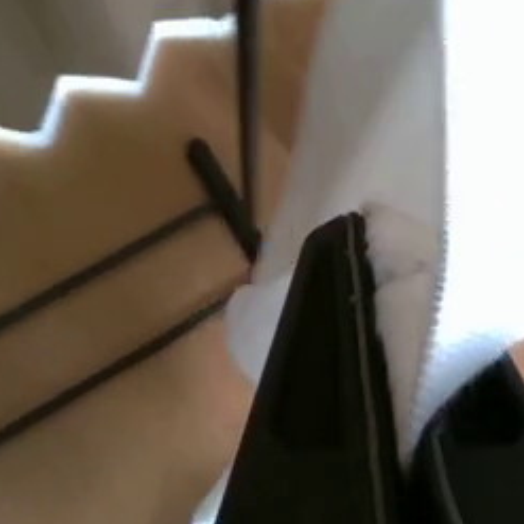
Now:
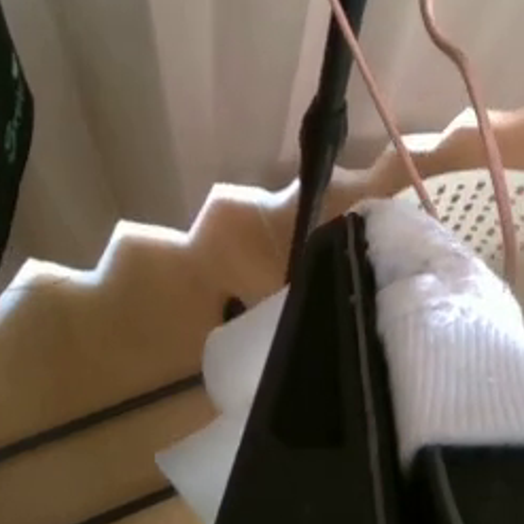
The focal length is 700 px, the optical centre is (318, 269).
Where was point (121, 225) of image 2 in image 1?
[63, 81]
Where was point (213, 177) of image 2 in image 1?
[151, 15]
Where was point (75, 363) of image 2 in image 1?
[43, 231]
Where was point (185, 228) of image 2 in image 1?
[133, 75]
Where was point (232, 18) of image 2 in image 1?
out of view
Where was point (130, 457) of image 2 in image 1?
[119, 313]
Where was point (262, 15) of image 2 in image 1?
out of view
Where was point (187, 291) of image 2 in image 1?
[146, 141]
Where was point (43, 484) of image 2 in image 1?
[36, 353]
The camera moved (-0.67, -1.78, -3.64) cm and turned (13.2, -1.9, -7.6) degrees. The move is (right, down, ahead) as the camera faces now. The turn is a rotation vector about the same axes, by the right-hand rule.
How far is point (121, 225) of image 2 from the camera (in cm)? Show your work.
In image 1: (63, 81)
Lens distortion: small
Without the rotation = (63, 81) rotated by (-13.2, 1.9, 7.6) degrees = (113, 219)
Disparity in x = 113 - 121 = -8 px, too small to triangulate
Estimated depth ≈ 139.0 cm
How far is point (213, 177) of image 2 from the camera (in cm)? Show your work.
In image 1: (151, 15)
Lens distortion: small
Without the rotation = (151, 15) rotated by (-13.2, 1.9, 7.6) degrees = (207, 170)
Disparity in y = 170 - 177 = -7 px, too small to triangulate
Estimated depth ≈ 136.2 cm
